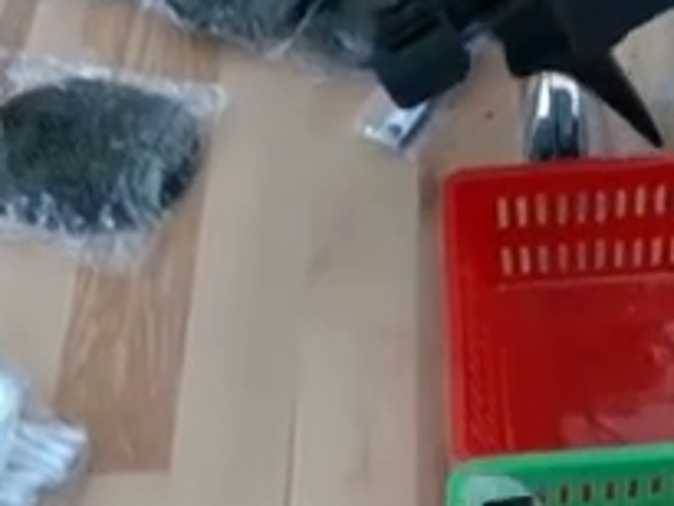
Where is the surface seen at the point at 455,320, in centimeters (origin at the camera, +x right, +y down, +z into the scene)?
(3.8, 2.1, 33.4)

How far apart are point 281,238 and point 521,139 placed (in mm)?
106

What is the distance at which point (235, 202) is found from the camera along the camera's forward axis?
1.478 ft

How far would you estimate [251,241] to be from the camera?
1.434ft

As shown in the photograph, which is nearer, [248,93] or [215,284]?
[215,284]

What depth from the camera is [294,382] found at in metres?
0.397

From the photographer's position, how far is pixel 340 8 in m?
0.490

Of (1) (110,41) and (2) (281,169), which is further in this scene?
(1) (110,41)

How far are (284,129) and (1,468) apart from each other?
17.8 centimetres

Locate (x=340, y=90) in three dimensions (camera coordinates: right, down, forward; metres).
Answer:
(0.004, -0.069, 0.475)

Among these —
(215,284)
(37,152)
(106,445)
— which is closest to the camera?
(106,445)

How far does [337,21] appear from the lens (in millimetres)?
488

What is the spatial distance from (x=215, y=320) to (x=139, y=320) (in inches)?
1.14

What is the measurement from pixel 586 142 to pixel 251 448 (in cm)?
18.3

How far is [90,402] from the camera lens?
0.407 metres

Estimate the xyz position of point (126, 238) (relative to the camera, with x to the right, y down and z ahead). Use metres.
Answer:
(-0.079, -0.005, 0.443)

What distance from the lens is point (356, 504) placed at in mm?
364

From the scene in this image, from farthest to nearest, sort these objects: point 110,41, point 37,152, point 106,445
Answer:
point 110,41
point 37,152
point 106,445

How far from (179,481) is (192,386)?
38 millimetres

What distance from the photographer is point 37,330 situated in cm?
43.0

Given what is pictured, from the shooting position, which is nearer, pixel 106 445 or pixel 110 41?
pixel 106 445

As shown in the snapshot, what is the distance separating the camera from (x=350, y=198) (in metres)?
0.441

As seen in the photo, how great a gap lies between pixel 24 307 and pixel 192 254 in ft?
0.215
